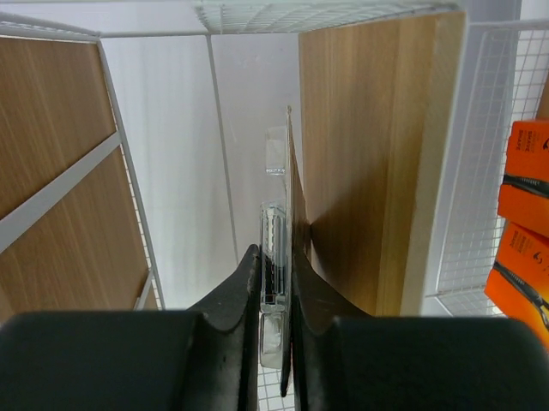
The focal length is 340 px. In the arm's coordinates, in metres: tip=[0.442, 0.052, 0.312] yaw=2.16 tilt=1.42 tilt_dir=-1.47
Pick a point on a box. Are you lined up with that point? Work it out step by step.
Box: pixel (517, 286)
Spot straight below the gripper: (275, 248)
Offset right in the image ≈ -0.109 m (as if seen from straight overhead; perspective puts the point's pixel right of the landing spot)
Offset up in the image ≈ -0.133 m
Image right, in the arm's axes = (cos(yaw), sin(yaw)) = (cos(2.16), sin(2.16)) = (-0.556, 0.831)
Image up, in the arm's axes = (-sin(yaw), cos(yaw)) = (-0.831, -0.556)
Move = offset right × image right + offset up × image up = -0.109 × (-0.556, 0.831) + (-0.133) × (-0.831, -0.556) = (0.171, -0.017) m
Target = tip + move = (0.442, 0.052) + (0.171, -0.017) = (0.613, 0.035) m
Length of the move = √(0.171² + (-0.017)²) = 0.172 m
Lined up (within 0.02 m)? 0.172 ≥ 0.02, so no
